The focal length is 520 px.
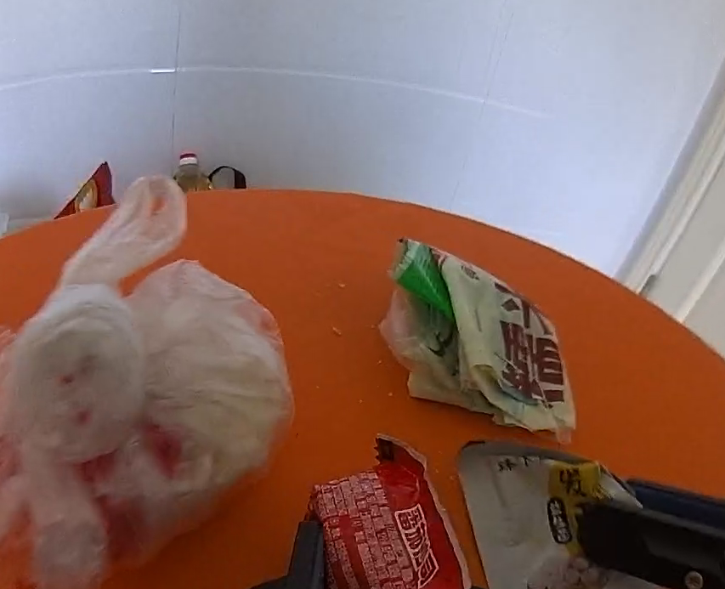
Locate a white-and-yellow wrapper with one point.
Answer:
(535, 536)

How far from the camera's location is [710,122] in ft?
2.94

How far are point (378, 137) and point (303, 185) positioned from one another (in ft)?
0.50

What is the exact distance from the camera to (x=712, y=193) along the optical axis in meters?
1.01

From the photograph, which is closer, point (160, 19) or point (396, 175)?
point (160, 19)

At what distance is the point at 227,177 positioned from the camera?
848 mm

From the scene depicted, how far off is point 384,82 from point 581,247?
576 mm

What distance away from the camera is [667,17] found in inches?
29.26

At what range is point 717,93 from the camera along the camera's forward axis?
2.793 ft

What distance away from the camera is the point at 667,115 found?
2.895 ft

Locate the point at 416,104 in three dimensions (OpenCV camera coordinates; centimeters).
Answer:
(8.8, -31.5, 82.8)

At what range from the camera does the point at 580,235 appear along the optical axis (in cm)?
106.5

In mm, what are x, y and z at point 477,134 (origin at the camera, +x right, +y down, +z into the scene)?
(197, -282, 880)

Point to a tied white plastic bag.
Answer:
[67, 410]

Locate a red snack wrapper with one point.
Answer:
(387, 563)

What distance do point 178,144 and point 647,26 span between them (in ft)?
2.73

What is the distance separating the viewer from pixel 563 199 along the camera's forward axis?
994 mm

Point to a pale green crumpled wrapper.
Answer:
(492, 341)

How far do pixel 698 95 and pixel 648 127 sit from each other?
0.14 meters
